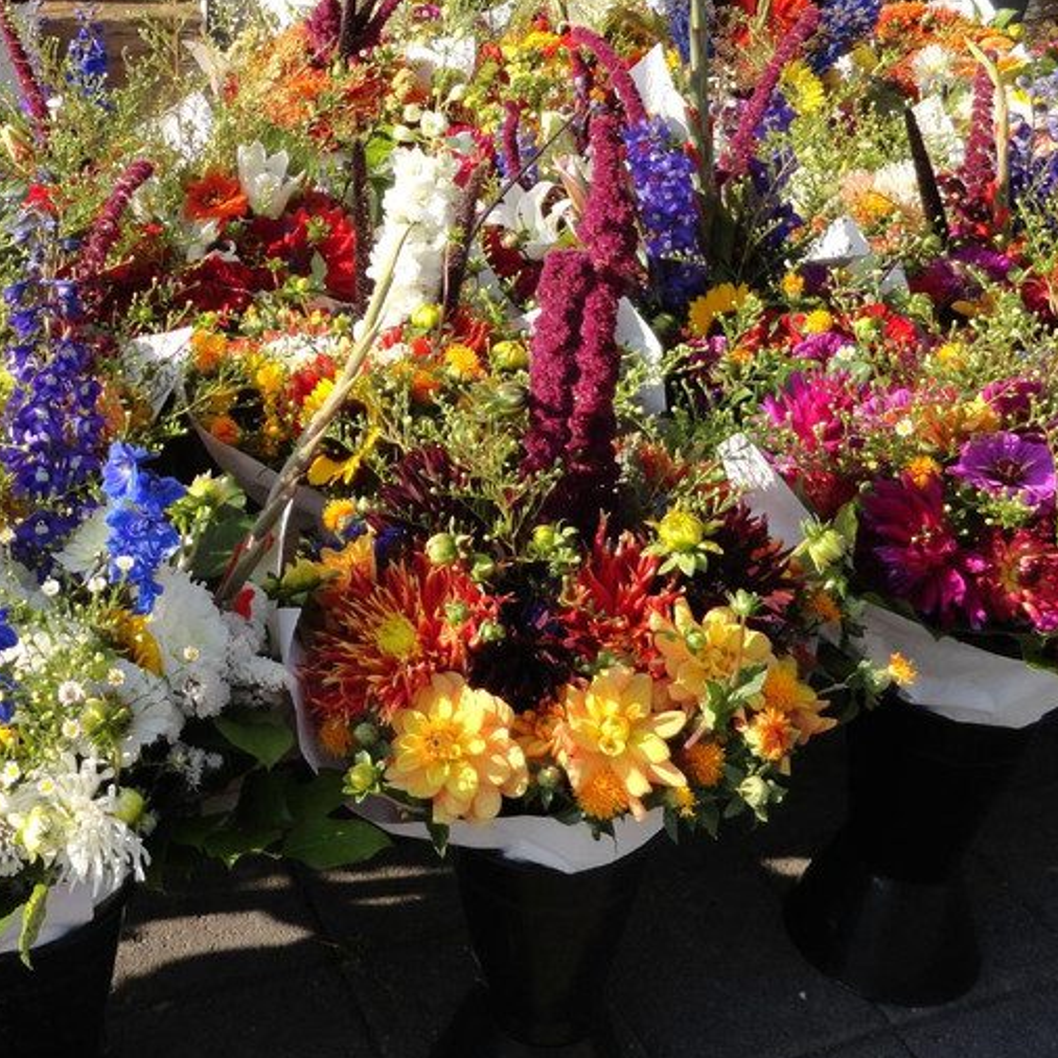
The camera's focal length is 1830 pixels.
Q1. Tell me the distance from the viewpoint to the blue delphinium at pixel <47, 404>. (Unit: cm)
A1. 168 centimetres

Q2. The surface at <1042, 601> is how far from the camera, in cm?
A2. 197 centimetres

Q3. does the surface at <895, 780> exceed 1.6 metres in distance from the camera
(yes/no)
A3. yes

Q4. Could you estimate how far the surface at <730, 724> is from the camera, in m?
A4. 1.81 metres

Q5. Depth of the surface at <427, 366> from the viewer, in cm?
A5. 212 centimetres

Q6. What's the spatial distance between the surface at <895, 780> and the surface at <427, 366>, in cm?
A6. 81 centimetres

